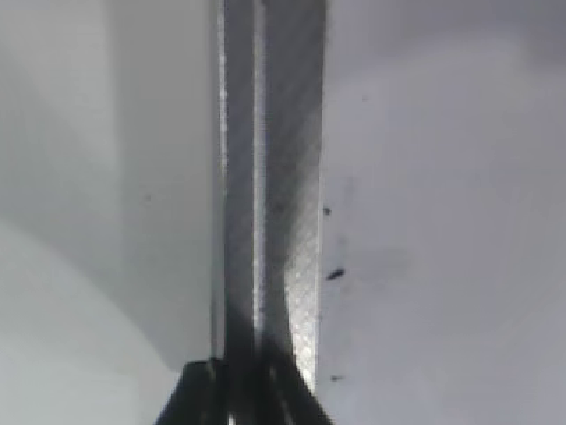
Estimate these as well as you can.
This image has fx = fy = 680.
Can you tell how far pixel (428, 273) is from the camera?
Options: 123 mm | 234 mm
123 mm
Any idea how far pixel (473, 152) is from pixel (181, 330)?
Options: 264 mm | 124 mm | 58 mm
58 mm
What depth does the camera see pixel (520, 381) at?
Options: 134 mm | 379 mm | 225 mm | 638 mm
134 mm
need distance pixel (246, 349) to pixel (428, 273)
Options: 35 mm | 50 mm | 104 mm | 72 mm
35 mm
